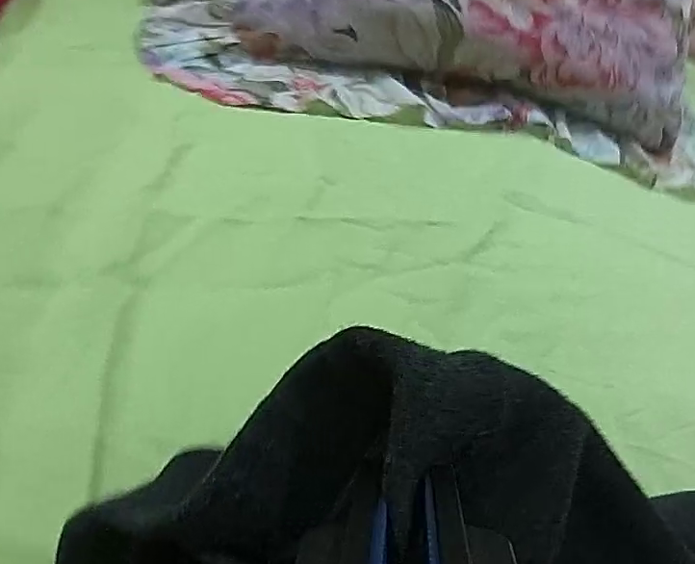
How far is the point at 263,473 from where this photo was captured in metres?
0.135

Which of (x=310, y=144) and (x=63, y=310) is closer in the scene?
(x=63, y=310)

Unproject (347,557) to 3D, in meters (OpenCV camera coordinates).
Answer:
(-0.001, 0.042, 0.084)

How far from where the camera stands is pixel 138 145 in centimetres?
29.5

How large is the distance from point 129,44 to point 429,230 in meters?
0.226

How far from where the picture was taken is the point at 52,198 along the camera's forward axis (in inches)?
10.15

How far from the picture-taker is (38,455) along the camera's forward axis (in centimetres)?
18.7

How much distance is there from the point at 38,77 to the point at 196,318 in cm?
19.1

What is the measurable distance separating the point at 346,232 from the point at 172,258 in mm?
89

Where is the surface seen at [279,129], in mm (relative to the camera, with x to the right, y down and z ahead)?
(-40, -89, 338)

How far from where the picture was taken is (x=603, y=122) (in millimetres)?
435

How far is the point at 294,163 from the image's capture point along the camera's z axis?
12.71 inches

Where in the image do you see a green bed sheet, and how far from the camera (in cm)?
(322, 260), 28.6 cm

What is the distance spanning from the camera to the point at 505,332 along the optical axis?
0.295m

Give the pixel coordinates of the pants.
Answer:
(476, 414)

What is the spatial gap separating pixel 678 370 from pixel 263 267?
259 millimetres

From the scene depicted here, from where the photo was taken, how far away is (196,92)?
1.104ft

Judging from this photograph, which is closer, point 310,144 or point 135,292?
point 135,292

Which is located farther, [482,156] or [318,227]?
[482,156]
